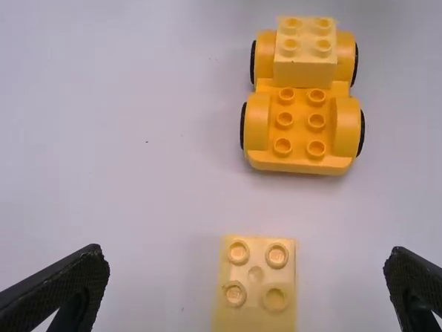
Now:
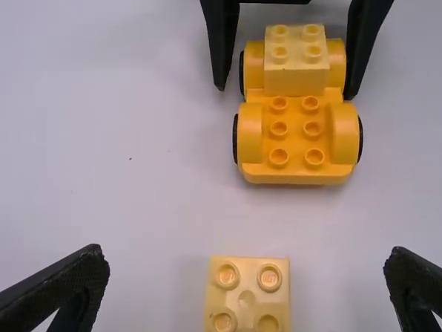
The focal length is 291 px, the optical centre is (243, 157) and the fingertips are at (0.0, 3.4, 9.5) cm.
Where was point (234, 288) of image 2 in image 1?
[244, 264]
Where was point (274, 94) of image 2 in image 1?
[282, 85]
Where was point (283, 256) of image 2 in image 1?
[290, 237]
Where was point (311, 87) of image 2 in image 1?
[318, 80]
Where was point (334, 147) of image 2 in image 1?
[335, 140]
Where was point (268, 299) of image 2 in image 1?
[276, 275]
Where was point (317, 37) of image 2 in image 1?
[328, 31]
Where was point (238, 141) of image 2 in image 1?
[245, 129]
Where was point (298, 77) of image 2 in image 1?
[306, 70]
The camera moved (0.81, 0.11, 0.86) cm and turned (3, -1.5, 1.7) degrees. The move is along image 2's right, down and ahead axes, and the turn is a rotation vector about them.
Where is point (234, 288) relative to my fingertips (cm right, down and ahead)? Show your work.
In image 1: (244, 264)
Lens distortion: small
Corrected for the turn = (244, 264) rotated by (-3, 1.5, -1.7) degrees = (255, 282)
Shift in x = 255 - 234 = 21 px
Pixels from centre = 255 - 243 = 12 px
Depth = (focal length × move right - pixels from centre × move ahead) / shift = (291 × 0.81 - 12 × 0.86) / 21 = (235.71 - 10.32) / 21 = 225.39 / 21 = 10.7 cm
Right of the camera = (x - centre x) × depth / focal length = (234 - 243) × 10.7 / 291 = -0.3 cm
Down from the camera = (y - centre y) × depth / focal length = (288 - 157) × 10.7 / 291 = 4.8 cm
From the fingertips = (right, down, depth) - fingertips = (-0.3, 4.8, 10.7) - (0.0, 3.4, 9.5) = (-0.3, 1.4, 1.2) cm
Would the fingertips close on that exact spot? no
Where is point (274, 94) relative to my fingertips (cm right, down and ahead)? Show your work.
In image 1: (282, 85)
Lens distortion: small
Corrected for the turn = (282, 85) rotated by (-3, 1.5, -1.7) degrees = (287, 100)
Shift in x = 287 - 274 = 13 px
Pixels from centre = 287 - 243 = 44 px
Depth = (focal length × move right - pixels from centre × move ahead) / shift = (291 × 0.81 - 44 × 0.86) / 13 = (235.71 - 37.84) / 13 = 197.87 / 13 = 15.2 cm
Right of the camera = (x - centre x) × depth / focal length = (274 - 243) × 15.2 / 291 = 1.6 cm
Down from the camera = (y - centre y) × depth / focal length = (94 - 157) × 15.2 / 291 = -3.3 cm
From the fingertips = (right, down, depth) - fingertips = (1.6, -3.3, 15.2) - (0.0, 3.4, 9.5) = (1.6, -6.7, 5.7) cm
Would the fingertips close on that exact spot? no
